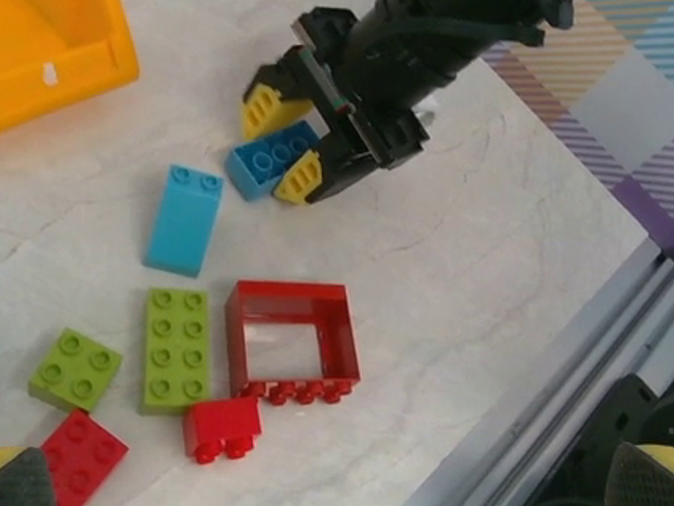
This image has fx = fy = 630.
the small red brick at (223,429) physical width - 38 mm
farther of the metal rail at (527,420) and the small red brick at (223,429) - the metal rail
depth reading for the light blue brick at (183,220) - 351 mm
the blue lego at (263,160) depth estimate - 401 mm
